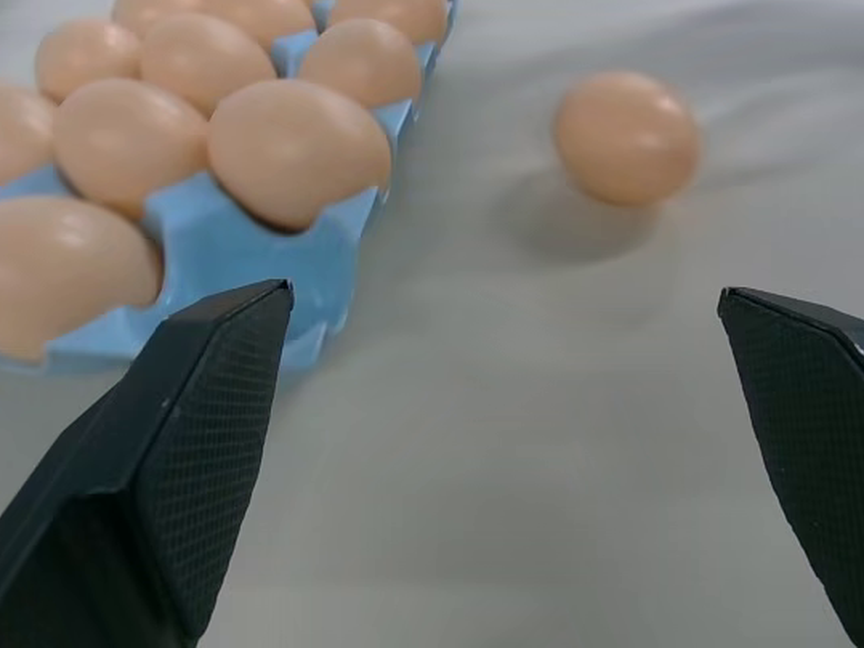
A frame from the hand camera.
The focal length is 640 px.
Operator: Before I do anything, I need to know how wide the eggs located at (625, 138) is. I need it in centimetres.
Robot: About 4.0 cm across.
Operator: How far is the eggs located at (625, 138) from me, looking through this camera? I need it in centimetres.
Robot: The eggs located at (625, 138) sits about 16.7 cm away.
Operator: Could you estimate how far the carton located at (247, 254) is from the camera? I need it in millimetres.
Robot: It's about 147 mm away.
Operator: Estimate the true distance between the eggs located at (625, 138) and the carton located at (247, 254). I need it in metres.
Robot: 0.100 m
